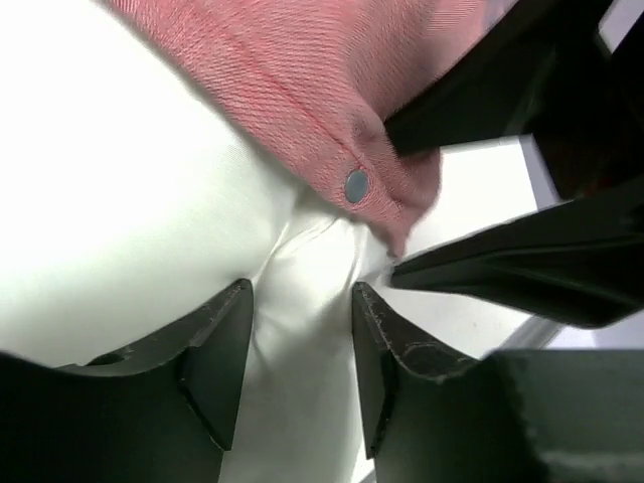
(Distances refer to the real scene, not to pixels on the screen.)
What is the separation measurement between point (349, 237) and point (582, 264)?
0.268 ft

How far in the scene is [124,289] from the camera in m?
0.129

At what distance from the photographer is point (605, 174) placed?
0.481ft

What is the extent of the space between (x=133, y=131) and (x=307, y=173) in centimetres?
6.1

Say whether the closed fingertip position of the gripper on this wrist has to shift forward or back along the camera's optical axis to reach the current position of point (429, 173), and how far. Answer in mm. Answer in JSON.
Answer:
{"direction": "forward", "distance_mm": 42}

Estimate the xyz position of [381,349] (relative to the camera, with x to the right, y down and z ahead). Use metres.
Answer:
(0.014, 0.022, 0.084)

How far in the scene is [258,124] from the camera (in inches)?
5.46

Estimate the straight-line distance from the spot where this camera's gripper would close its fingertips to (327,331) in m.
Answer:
0.023

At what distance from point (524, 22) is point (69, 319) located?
178 millimetres

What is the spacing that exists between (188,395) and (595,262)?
125 millimetres

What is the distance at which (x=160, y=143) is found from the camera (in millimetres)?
132

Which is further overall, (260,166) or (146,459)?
(260,166)

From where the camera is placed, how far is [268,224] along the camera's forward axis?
155mm

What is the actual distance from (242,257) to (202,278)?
1.7cm

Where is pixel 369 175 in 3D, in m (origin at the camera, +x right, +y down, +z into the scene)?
(0.023, -0.029, 0.163)

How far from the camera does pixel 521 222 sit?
0.120 m

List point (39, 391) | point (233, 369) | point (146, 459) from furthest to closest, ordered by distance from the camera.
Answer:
point (233, 369) → point (146, 459) → point (39, 391)

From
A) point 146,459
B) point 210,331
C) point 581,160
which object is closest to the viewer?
point 146,459

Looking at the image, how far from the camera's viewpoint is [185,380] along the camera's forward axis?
8.0cm

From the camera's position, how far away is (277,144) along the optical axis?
14.1cm

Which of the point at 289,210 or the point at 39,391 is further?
the point at 289,210

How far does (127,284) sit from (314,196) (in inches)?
3.06

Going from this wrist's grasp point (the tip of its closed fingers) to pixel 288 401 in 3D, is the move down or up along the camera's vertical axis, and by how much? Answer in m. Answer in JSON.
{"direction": "down", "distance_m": 0.045}

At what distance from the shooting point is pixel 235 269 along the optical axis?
150 millimetres

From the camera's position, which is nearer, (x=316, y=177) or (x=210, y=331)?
(x=210, y=331)

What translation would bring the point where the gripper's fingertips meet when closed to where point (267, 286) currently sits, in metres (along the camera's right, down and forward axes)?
(-0.013, -0.001, 0.006)

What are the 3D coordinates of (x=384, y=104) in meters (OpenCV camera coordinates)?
(0.030, -0.060, 0.167)
